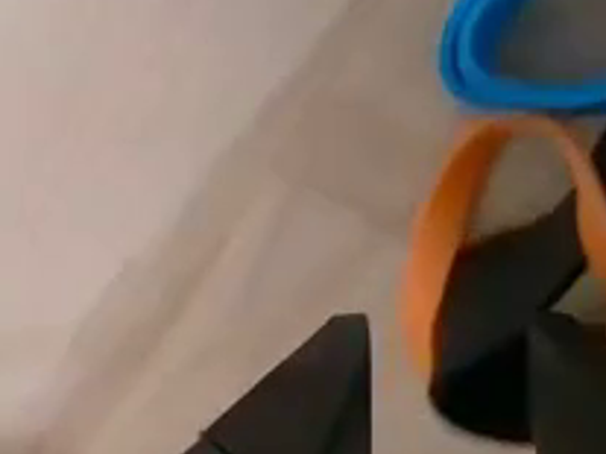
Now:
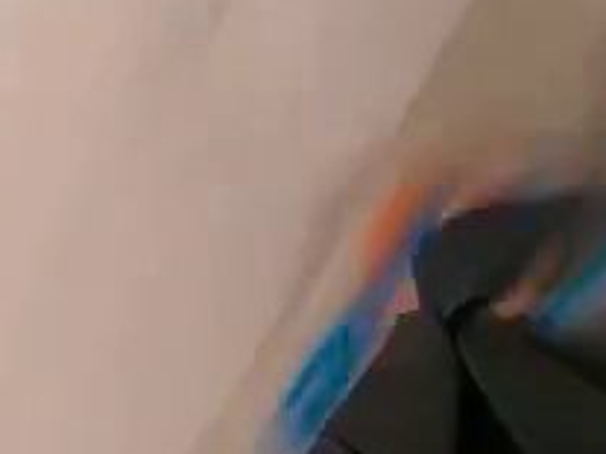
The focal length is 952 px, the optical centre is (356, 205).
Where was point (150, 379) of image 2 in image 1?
out of view
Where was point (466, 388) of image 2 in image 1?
on the gripper
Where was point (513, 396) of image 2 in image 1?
on the gripper
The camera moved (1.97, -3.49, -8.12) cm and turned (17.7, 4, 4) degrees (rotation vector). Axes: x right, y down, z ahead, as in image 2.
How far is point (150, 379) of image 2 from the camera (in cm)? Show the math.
Match in image 1: out of view, so can't triangulate
Depth ≈ 18.9 cm
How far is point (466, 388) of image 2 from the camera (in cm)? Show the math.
Match in image 1: it moves with the camera, so can't triangulate
Depth ≈ 8.6 cm
